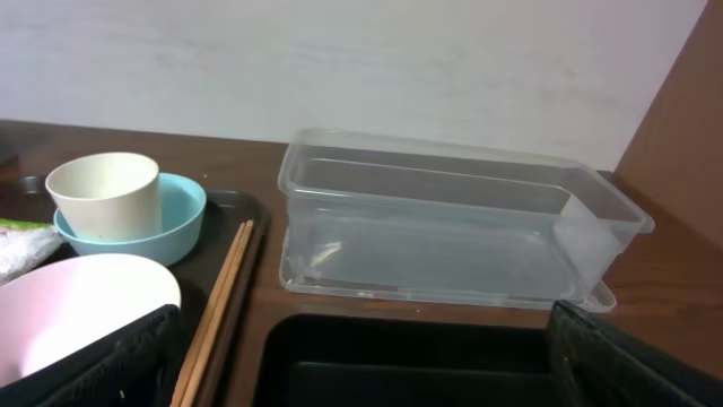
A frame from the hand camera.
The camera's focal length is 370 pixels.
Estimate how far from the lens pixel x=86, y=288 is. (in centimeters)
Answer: 26.0 cm.
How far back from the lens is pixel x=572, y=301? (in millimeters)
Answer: 358 mm.
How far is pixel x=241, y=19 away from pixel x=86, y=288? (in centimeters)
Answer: 40.9 cm.
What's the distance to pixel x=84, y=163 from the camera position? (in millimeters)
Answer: 298 mm.
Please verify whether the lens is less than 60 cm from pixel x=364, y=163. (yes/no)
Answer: Yes.
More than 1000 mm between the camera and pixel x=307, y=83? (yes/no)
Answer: No.
